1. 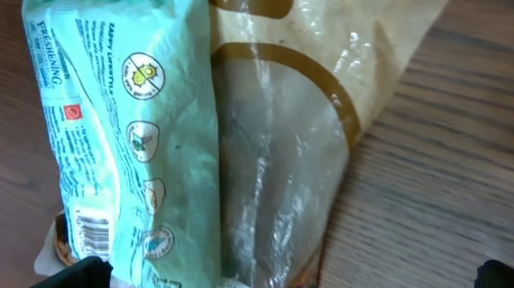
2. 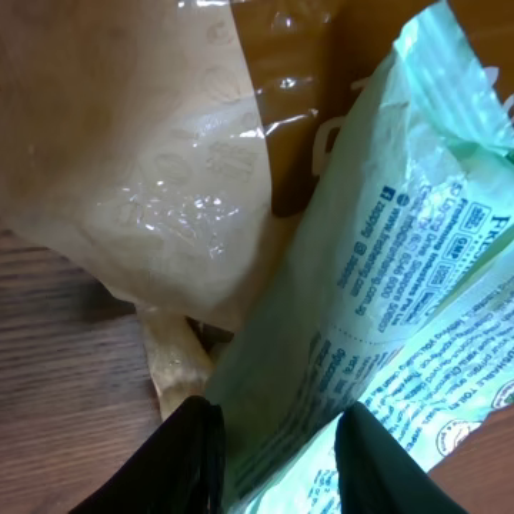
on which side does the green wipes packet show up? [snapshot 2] Right.
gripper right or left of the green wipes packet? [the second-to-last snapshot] Right.
